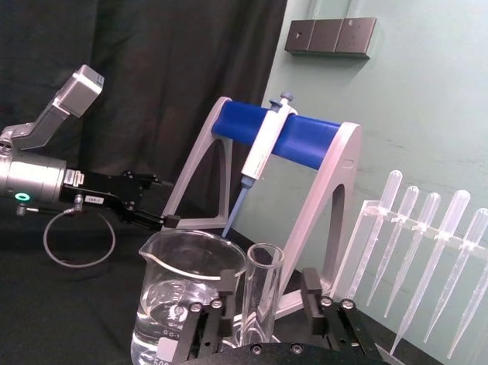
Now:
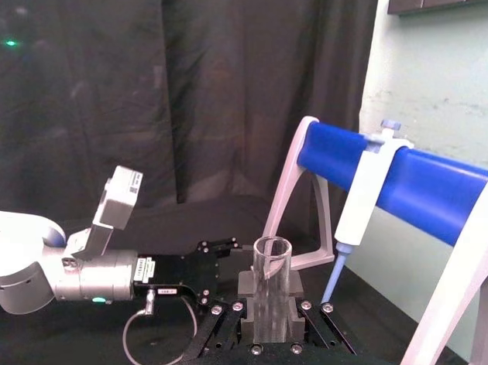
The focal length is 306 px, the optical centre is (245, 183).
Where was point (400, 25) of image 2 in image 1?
[292, 60]
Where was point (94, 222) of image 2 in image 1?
[54, 104]
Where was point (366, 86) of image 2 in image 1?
[263, 103]
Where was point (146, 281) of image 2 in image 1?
[76, 185]
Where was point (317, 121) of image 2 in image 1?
[230, 100]
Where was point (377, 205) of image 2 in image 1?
[273, 152]
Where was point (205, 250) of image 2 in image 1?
[130, 176]
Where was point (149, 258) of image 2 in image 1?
[78, 171]
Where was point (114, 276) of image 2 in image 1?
[45, 175]
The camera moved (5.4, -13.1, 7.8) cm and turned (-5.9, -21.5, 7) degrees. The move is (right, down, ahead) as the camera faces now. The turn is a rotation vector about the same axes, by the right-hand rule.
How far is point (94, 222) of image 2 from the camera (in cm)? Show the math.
Match in image 1: (54, 104)
Lens distortion: small
Corrected for the turn = (54, 104) rotated by (5.9, 21.5, -7) degrees = (177, 98)
Parallax in y = 98 - 222 = -124 px
Pixels from centre = 98 - 183 = -85 px
Depth = (focal length * move down - pixels from centre * move ahead) / parallax = (306 * (-13.1) - (-85) * 7.8) / (-124) = (-4008.6 - (-663)) / (-124) = -3345.6 / (-124) = 27.0 cm
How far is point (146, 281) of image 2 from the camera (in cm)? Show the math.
Match in image 1: (76, 185)
Lens distortion: small
Corrected for the turn = (76, 185) rotated by (5.9, 21.5, -7) degrees = (204, 166)
Parallax in y = 166 - 281 = -115 px
Pixels from centre = 166 - 183 = -17 px
Depth = (focal length * move down - pixels from centre * move ahead) / parallax = (306 * (-13.1) - (-17) * 7.8) / (-115) = (-4008.6 - (-132.6)) / (-115) = -3876 / (-115) = 33.7 cm
